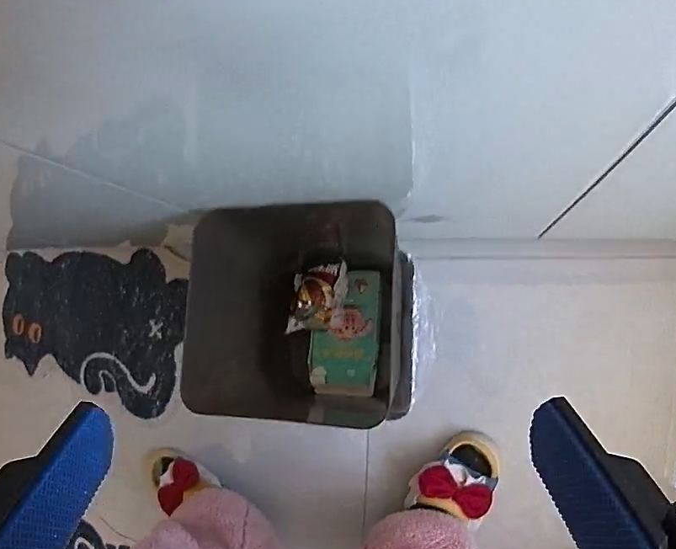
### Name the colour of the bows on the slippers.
The bows on the slippers are red.

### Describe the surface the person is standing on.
A pale tiled floor

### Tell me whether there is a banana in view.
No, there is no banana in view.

### Looking at this photo, what's the depth of the carton near 348,343? Round it.
61 cm

### Is the point at 287,491 in front of the bin near 226,317, as seen from the camera? Write 1 for yes and 0 for no.
0

